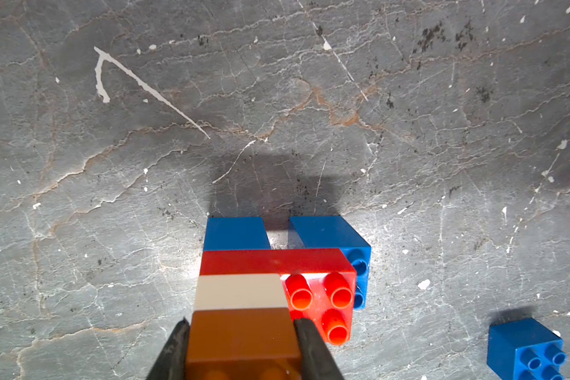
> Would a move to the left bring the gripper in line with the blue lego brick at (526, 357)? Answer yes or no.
No.
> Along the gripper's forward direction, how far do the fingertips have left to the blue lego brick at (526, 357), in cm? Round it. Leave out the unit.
5
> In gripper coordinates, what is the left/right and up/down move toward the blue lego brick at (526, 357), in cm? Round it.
17 right and 8 down
